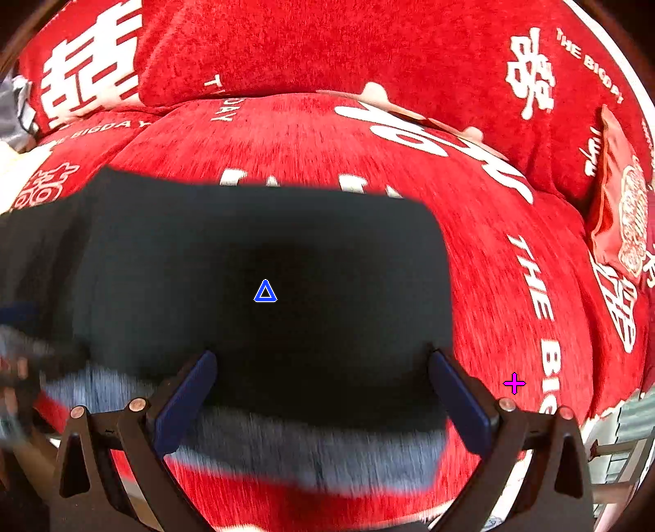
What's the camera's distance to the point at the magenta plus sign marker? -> roughly 5.7 in
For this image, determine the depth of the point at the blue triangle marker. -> roughly 5.1 in
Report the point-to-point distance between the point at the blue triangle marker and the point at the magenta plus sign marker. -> roughly 8.0 in
